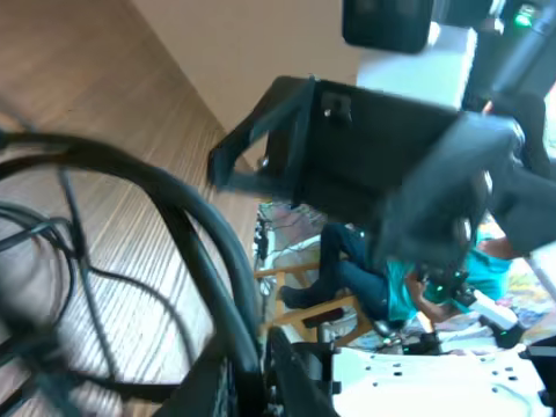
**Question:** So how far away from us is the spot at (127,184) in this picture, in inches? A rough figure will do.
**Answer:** Measured from the camera, the spot at (127,184) is 19 in away.

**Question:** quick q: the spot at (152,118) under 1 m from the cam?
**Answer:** yes

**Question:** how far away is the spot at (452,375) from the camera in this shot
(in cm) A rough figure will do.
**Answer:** The spot at (452,375) appears at a camera distance of 38 cm.

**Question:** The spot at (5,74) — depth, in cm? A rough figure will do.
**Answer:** In this image, the depth of the spot at (5,74) is roughly 37 cm.

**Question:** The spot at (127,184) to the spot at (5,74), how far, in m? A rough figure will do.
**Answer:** In the real scene, the spot at (127,184) and the spot at (5,74) are separated by 0.18 m, point to point.

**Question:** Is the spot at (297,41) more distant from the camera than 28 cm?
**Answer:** yes

